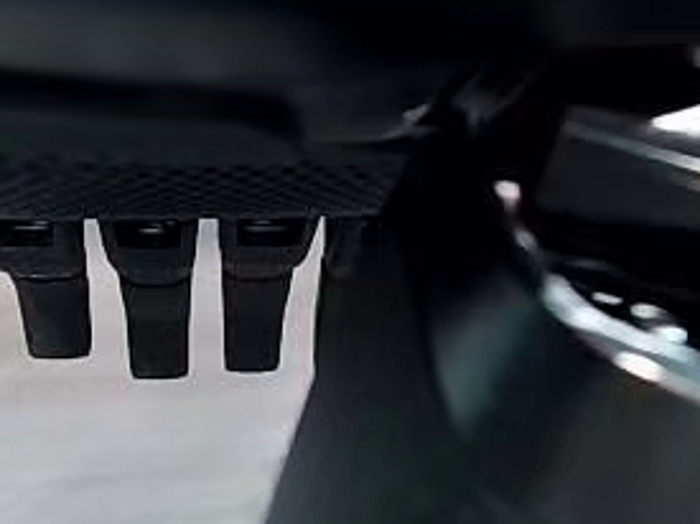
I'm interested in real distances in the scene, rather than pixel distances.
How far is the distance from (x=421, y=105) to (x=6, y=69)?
0.034m

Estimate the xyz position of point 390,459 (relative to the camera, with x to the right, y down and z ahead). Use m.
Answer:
(0.004, 0.018, 0.070)

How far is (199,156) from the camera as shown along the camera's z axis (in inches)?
2.86

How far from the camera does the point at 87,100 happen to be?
62 mm

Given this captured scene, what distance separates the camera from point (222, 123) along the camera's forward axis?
0.217 feet

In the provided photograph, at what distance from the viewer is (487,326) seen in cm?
6.5

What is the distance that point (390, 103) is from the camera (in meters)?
0.067

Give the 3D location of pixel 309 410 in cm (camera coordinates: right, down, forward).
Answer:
(-0.5, 1.7, 8.6)

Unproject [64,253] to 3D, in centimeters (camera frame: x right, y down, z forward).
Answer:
(-5.0, -0.2, 13.0)

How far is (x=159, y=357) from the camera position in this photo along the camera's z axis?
0.168 metres

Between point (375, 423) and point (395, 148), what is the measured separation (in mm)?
27

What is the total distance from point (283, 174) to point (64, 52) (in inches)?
1.12

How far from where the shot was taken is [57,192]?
0.082 meters

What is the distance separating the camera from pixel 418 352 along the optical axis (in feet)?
0.223

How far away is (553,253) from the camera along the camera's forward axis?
0.071 meters

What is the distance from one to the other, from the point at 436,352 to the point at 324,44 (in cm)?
2.7

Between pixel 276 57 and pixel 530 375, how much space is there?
3.2 centimetres
